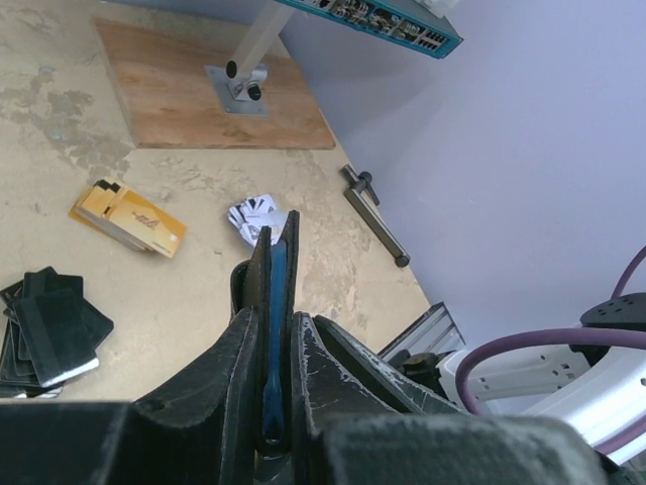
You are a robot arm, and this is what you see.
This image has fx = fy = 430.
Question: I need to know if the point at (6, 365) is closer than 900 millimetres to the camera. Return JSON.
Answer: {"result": true}

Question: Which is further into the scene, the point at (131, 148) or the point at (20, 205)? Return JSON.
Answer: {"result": "point at (131, 148)"}

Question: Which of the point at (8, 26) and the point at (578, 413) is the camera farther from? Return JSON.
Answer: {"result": "point at (8, 26)"}

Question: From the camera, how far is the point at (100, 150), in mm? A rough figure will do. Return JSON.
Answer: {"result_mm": 548}

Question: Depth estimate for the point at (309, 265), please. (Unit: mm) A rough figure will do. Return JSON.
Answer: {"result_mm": 721}

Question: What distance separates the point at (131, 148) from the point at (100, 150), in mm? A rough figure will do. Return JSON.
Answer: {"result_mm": 44}

